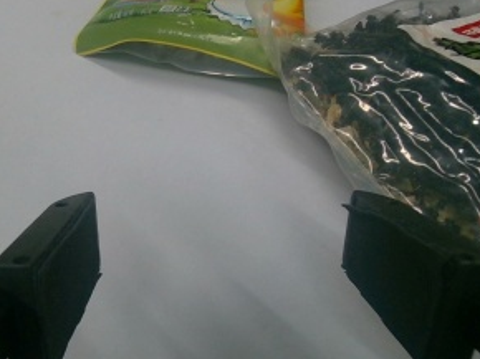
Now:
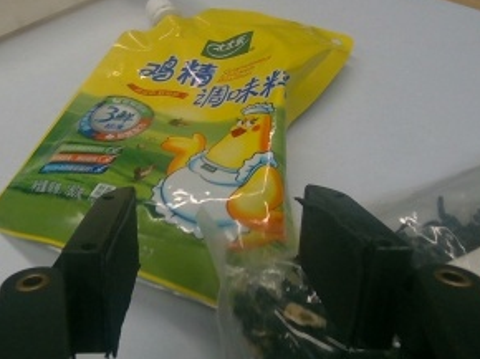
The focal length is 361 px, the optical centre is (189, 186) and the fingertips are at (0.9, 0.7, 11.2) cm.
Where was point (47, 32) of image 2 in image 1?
out of view
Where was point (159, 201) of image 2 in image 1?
[212, 8]
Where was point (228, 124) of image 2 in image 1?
out of view
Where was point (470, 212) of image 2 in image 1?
[443, 10]
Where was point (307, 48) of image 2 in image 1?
out of view
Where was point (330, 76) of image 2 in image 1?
out of view
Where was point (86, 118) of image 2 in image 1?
out of view
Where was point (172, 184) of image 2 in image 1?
[221, 1]
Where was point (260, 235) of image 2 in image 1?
[290, 27]
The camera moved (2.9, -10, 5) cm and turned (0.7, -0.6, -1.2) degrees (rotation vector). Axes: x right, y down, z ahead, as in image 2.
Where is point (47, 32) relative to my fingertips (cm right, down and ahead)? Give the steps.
In image 1: out of view, so can't triangulate
Estimated depth ≈ 27.6 cm
Right of the camera ≈ -11.0 cm
Down from the camera ≈ -11.9 cm
From the fingertips = (right, down, depth) - fingertips = (-11.0, -11.9, 27.6) - (0.9, 0.7, 11.2) = (-11.9, -12.6, 16.4) cm
Between the fingers? no
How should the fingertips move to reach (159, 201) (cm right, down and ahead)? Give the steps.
In image 1: (212, 8)
Lens distortion: small
Without the rotation = (212, 8) rotated by (-0.7, 0.6, 1.2) degrees = (219, 14)
Shift in y = 14 - 201 = -187 px
Pixels from centre = 14 - 186 = -172 px
Depth = (focal length × move down - pixels from centre × move ahead) / shift = (361 × (-10) - (-172) × 5) / (-187) = (-3610 - (-860)) / (-187) = -2750 / (-187) = 14.7 cm
Right of the camera = (x - centre x) × depth / focal length = (159 - 189) × 14.7 / 361 = -1.2 cm
Down from the camera = (y - centre y) × depth / focal length = (201 - 186) × 14.7 / 361 = 0.6 cm
From the fingertips = (right, down, depth) - fingertips = (-1.2, 0.6, 14.7) - (0.9, 0.7, 11.2) = (-2.1, -0.1, 3.5) cm
Between the fingers? no
